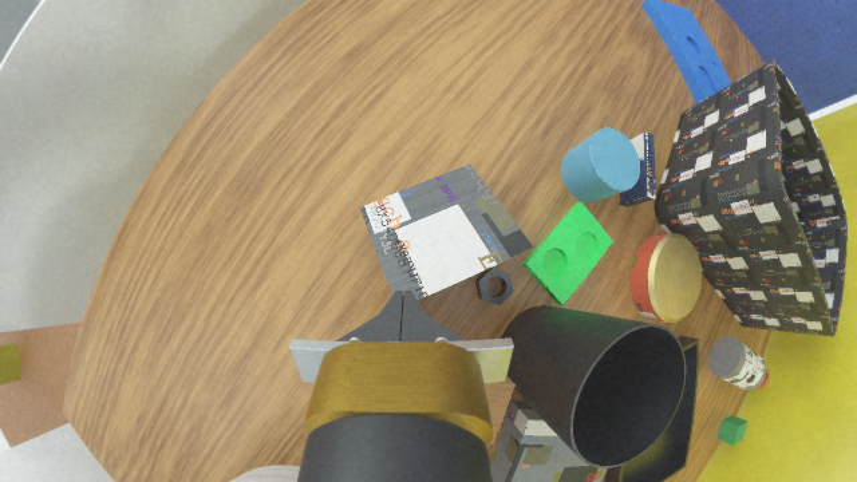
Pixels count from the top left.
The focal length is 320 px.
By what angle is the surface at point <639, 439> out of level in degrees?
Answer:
90
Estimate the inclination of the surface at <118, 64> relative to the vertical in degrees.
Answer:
0
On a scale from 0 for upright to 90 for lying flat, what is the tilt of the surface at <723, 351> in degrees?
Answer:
0
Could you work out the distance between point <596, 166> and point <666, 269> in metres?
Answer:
0.120
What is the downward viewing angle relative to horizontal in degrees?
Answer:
83
